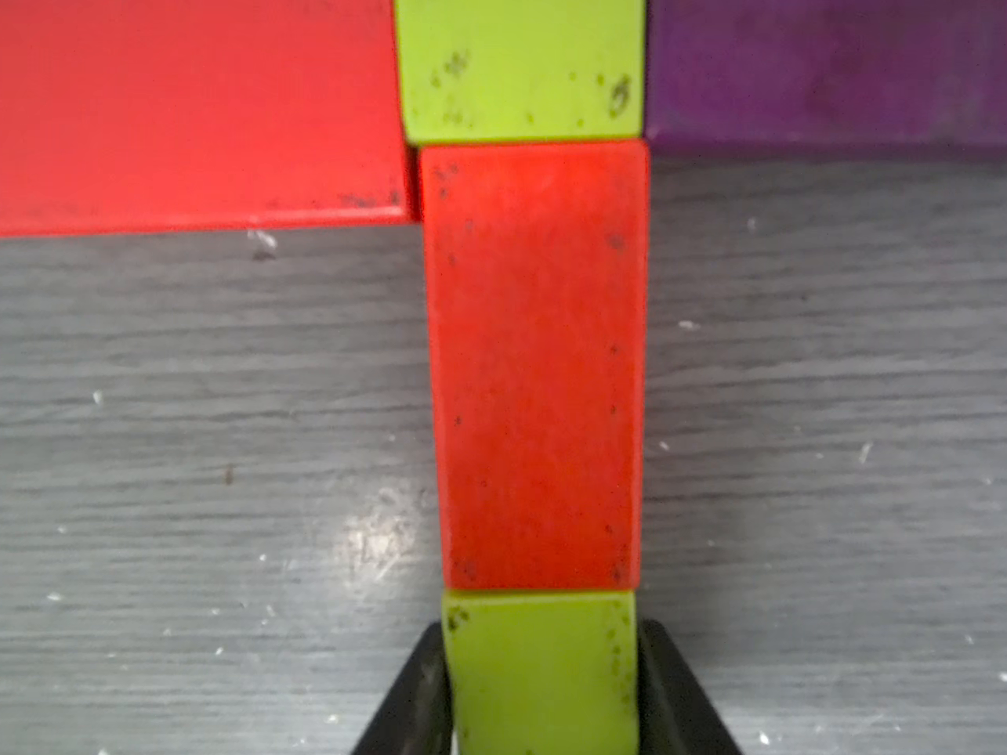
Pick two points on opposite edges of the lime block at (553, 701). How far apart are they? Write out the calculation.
True size ≈ 2.7 cm
Edges: (453, 701), (636, 701)
Size in the image = 636 - 453 = 183 px
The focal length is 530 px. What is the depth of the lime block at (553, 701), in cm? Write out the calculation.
Depth = focal length * true size / size in the image = 530 * 2.7 / 183 = 7.8 cm
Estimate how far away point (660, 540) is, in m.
0.089
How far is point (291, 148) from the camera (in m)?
0.066
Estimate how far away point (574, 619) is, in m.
0.074
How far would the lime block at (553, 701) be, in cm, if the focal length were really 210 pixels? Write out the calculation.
Depth = focal length * true size / size in the image = 210 * 2.7 / 183 = 3.1 cm
